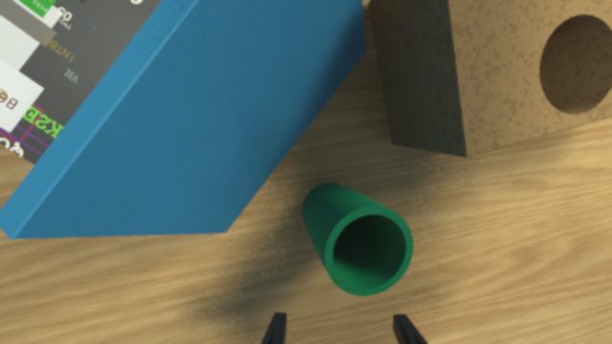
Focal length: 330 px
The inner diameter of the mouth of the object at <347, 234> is 32 mm.
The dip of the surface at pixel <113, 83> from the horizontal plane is 31 deg.
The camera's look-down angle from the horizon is 75 deg.
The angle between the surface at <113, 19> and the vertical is 90 deg.
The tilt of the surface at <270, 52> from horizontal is 59 deg.
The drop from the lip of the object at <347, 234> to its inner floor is 61 mm.
